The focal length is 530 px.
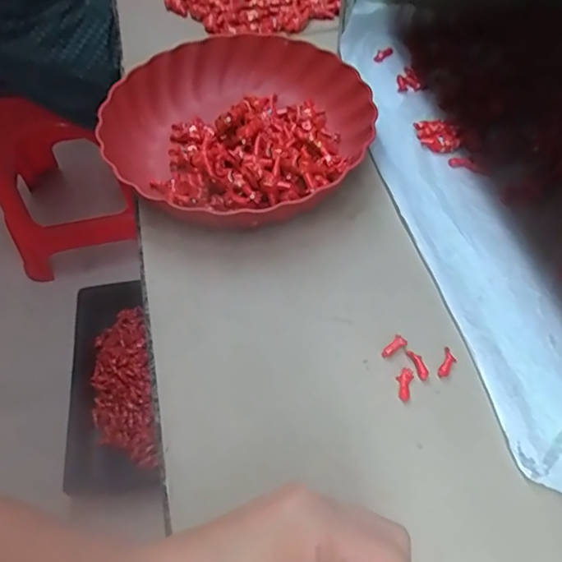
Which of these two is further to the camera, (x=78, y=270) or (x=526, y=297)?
(x=78, y=270)

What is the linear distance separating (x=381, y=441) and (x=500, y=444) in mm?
77

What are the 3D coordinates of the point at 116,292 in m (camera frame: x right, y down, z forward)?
(-0.373, 0.027, 1.200)

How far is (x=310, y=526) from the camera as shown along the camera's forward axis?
0.20 m

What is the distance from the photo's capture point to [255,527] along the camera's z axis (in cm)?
19.9

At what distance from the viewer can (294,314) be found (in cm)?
40.4

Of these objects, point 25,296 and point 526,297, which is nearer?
point 526,297

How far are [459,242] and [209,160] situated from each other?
0.22 m

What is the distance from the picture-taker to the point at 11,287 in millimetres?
1339

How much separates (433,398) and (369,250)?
0.13m

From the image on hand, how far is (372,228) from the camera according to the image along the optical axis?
0.45 m

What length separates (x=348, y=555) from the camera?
19.6 cm

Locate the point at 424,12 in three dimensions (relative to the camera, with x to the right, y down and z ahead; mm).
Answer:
(149, -279, 551)

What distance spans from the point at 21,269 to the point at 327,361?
114.7 cm

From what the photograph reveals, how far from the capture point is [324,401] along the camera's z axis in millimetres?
372

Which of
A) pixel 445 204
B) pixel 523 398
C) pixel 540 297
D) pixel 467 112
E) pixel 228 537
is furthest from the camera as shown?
pixel 467 112

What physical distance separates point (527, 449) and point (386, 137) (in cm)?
29.4

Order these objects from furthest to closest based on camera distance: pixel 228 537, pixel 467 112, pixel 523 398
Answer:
pixel 467 112 > pixel 523 398 > pixel 228 537

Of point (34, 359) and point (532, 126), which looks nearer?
point (532, 126)

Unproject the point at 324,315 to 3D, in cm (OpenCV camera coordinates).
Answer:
(3.3, 2.7, 40.2)

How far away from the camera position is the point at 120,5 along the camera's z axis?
652 mm

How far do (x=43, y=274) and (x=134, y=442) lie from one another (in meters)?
0.50

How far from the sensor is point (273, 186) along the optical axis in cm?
42.9
